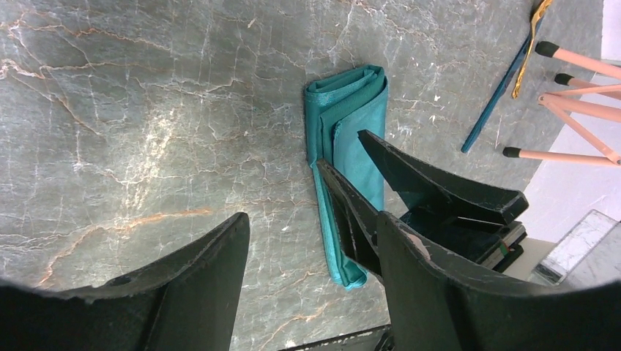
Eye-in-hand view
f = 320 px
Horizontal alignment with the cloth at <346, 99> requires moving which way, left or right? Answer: Right.
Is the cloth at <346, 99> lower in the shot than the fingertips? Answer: No.
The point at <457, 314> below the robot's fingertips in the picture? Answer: Yes.
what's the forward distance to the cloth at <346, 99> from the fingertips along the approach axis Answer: 122 millimetres.
